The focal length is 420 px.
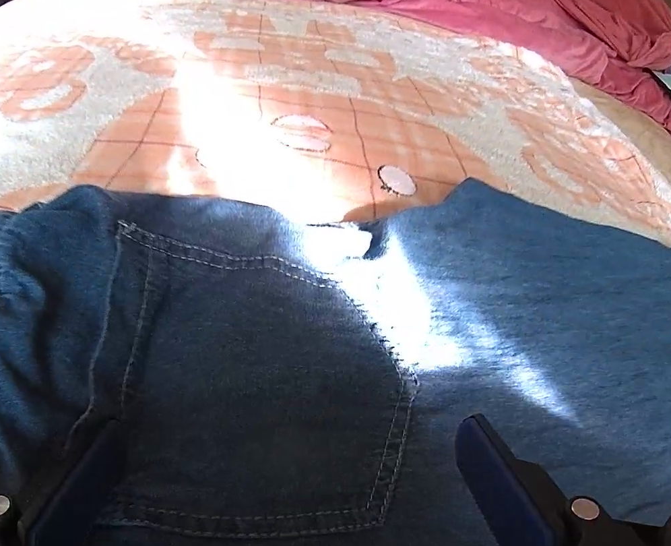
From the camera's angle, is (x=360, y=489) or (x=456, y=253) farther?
(x=456, y=253)

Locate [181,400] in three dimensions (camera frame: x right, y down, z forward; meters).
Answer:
(-0.046, 0.038, 0.115)

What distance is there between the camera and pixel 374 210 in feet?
0.769

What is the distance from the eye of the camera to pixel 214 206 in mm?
168

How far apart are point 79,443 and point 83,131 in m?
0.248

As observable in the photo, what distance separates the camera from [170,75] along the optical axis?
0.319m

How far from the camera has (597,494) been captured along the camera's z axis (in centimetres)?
13.4

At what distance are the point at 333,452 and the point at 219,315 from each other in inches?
2.41

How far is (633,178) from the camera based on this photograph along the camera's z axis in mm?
393

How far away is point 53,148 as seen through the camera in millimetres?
226

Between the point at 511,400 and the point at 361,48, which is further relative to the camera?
the point at 361,48

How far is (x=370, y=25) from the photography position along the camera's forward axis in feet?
1.818

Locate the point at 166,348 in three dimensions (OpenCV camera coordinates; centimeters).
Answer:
(-5.4, 2.4, 12.4)

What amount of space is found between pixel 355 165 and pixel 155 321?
0.178 meters

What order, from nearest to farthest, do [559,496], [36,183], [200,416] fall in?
[559,496], [200,416], [36,183]

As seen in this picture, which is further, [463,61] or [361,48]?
[463,61]

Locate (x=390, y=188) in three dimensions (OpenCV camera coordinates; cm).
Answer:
(3.5, -5.3, 25.5)

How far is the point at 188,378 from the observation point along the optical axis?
4.73 inches

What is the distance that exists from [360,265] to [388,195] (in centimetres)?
8.5

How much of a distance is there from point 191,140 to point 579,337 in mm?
257

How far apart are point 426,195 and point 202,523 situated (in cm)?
22.2

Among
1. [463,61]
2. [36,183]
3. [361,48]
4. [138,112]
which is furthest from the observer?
[463,61]

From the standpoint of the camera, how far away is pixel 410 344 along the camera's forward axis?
6.30 inches
